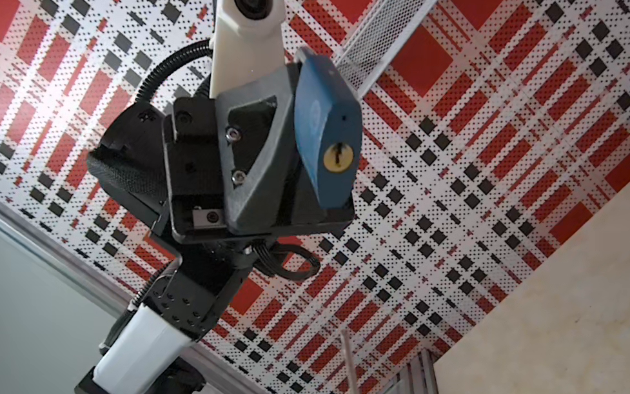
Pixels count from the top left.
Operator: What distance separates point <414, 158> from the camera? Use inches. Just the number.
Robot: 27.4
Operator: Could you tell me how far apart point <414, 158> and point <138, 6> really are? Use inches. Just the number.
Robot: 17.9
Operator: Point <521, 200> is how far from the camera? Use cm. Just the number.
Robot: 69.0
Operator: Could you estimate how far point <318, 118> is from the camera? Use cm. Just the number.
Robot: 14.5
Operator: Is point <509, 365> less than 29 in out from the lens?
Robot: Yes
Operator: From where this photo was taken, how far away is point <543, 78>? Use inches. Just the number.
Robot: 25.4
